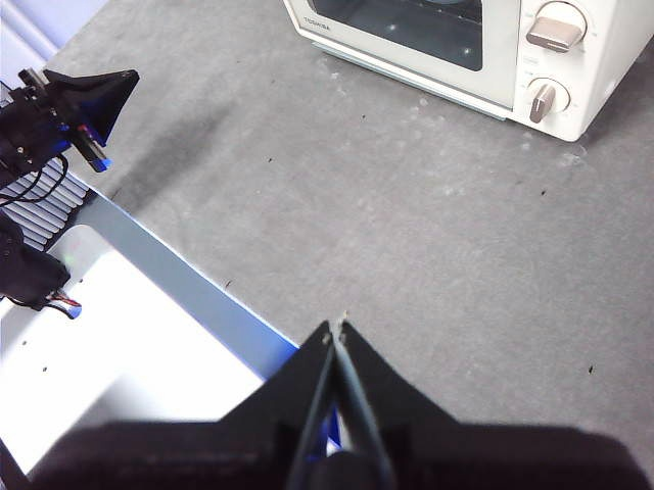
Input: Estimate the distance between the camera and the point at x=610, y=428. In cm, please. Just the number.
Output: 35.1
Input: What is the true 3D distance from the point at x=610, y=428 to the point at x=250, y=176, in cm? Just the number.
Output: 42.5
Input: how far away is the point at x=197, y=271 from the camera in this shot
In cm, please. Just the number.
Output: 51.1
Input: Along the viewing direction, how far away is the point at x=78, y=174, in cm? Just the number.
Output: 62.3
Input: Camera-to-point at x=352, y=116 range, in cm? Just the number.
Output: 53.8
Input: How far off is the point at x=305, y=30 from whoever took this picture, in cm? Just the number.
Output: 56.2
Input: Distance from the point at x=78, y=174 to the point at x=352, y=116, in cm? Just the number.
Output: 37.9
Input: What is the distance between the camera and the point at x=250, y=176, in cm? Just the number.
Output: 54.4
